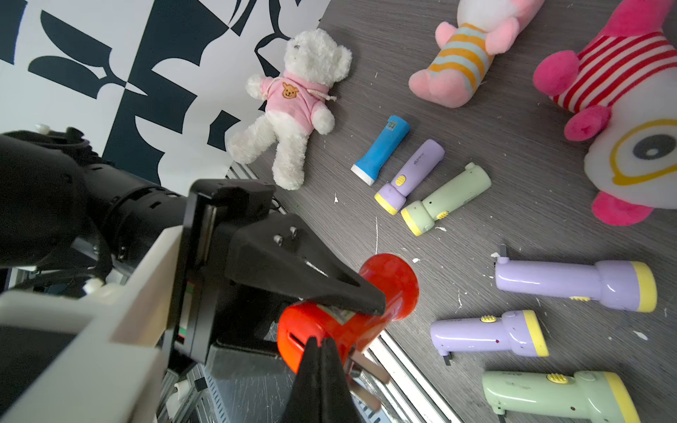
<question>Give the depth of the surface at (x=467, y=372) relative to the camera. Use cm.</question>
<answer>32.7 cm.</answer>
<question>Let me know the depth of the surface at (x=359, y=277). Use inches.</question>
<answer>5.4 in.</answer>
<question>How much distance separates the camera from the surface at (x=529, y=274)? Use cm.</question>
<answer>27.4 cm.</answer>
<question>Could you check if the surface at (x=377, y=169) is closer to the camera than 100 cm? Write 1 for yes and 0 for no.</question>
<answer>1</answer>
